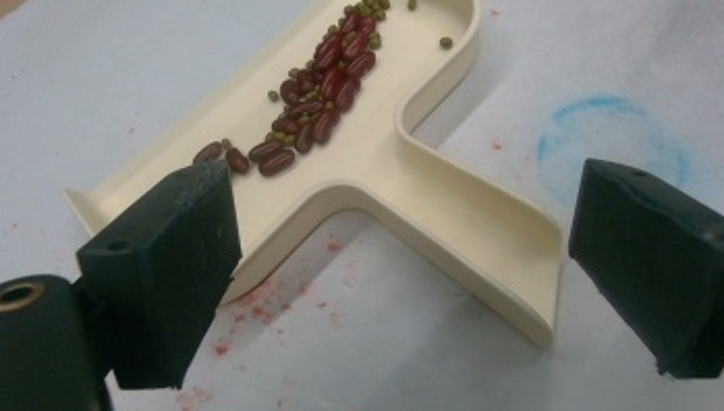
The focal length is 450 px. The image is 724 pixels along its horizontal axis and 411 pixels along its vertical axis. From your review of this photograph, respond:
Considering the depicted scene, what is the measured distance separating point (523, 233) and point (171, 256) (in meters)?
0.11

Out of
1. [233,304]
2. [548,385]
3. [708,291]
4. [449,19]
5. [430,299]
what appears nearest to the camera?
[708,291]

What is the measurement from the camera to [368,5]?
0.22 meters

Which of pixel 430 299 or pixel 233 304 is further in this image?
pixel 233 304

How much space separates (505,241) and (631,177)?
2.39 inches

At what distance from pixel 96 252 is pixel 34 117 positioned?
0.800 feet

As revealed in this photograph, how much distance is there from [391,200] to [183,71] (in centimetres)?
14.6

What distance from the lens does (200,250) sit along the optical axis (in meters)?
0.09

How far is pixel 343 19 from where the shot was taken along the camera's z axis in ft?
0.71

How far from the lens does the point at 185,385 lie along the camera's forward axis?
5.94 inches

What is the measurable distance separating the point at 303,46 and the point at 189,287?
16.5cm

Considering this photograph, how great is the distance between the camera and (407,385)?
0.427 feet

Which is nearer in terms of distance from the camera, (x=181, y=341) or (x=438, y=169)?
(x=181, y=341)

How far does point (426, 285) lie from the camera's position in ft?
0.47

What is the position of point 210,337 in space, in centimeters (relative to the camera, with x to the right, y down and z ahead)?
(-5.2, 4.6, 15.7)

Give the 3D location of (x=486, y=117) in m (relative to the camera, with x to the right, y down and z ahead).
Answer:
(0.047, -0.033, 0.170)

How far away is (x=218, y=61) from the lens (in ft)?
0.78

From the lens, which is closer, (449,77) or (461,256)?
(461,256)

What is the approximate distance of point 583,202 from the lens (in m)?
0.10

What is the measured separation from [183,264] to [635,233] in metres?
0.08

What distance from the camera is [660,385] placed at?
4.39 inches

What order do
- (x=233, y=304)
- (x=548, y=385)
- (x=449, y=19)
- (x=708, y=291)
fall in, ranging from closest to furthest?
(x=708, y=291)
(x=548, y=385)
(x=233, y=304)
(x=449, y=19)

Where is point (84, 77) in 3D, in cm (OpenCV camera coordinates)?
(-15.9, -7.3, 26.5)
